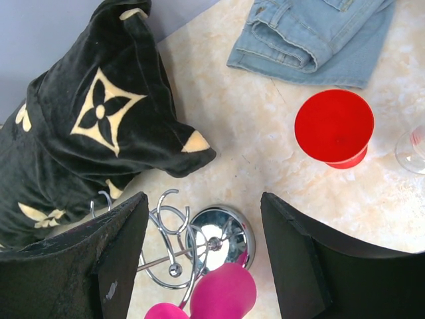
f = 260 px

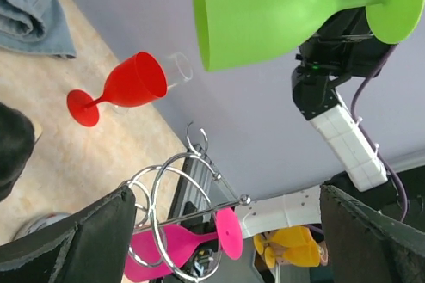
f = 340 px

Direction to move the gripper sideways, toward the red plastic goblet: left.
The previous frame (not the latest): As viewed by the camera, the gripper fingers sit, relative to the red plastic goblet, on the left.
